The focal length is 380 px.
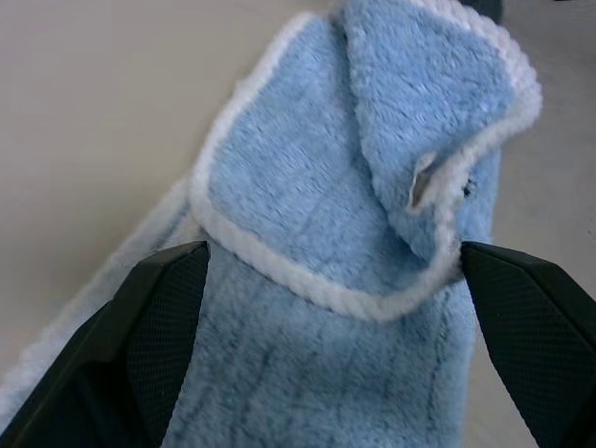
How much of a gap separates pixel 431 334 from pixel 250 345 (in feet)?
0.176

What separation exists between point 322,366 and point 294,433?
1.8 cm

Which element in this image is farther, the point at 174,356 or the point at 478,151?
the point at 478,151

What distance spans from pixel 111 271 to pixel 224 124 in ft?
0.211

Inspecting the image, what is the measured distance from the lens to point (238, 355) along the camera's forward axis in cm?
10.2

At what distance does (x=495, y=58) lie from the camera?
0.130 m

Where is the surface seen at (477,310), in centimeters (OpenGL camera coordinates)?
(4.4, -2.1, -9.3)

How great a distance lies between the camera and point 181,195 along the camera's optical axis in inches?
4.99

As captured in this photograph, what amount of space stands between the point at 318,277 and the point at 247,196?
0.036 meters

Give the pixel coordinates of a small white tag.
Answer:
[422, 186]

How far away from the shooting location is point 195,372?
0.098 meters

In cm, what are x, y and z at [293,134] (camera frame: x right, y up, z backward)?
(-0.2, 3.3, -14.1)

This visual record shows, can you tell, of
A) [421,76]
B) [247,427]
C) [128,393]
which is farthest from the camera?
[421,76]

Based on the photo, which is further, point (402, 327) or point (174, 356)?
point (402, 327)

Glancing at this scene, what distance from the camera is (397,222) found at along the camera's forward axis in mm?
121

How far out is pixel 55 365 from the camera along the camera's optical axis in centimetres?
5.9

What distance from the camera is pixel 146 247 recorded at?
11.8 centimetres

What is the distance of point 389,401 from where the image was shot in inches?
4.05
